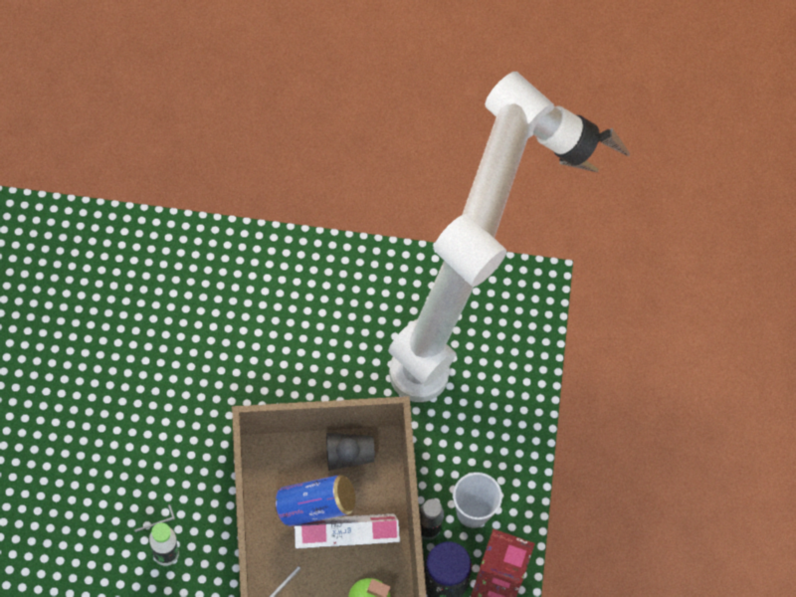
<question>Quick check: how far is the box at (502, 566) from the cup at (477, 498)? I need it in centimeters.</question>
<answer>I get 25 cm.</answer>
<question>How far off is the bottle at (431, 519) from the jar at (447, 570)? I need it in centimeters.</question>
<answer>Estimated: 10 cm.</answer>
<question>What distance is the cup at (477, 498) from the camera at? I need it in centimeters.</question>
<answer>It's about 339 cm away.</answer>
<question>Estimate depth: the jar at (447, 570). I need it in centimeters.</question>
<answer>It's 321 cm away.</answer>
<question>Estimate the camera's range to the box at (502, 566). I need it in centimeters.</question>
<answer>About 315 cm from the camera.</answer>
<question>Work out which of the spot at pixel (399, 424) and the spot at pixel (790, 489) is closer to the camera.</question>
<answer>The spot at pixel (399, 424).</answer>
